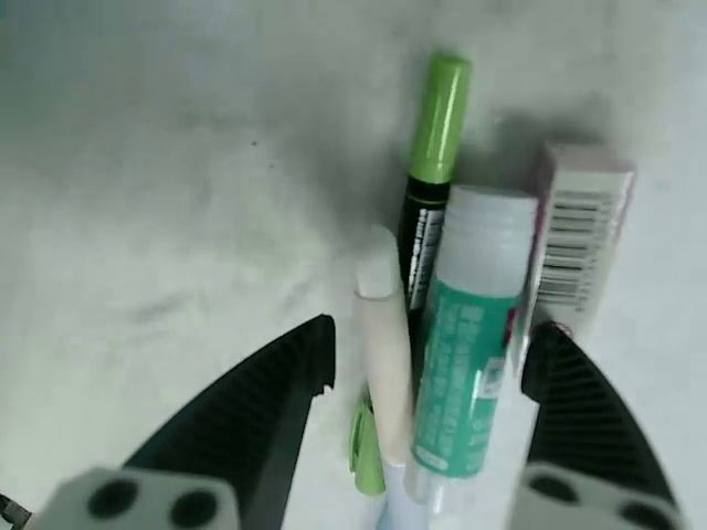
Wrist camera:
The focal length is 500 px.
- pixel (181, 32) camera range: 124 millimetres.
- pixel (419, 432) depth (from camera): 141 millimetres.
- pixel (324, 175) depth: 136 millimetres.
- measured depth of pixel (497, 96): 120 millimetres.
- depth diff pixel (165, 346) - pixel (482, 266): 60 millimetres.
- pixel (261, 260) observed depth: 154 millimetres.
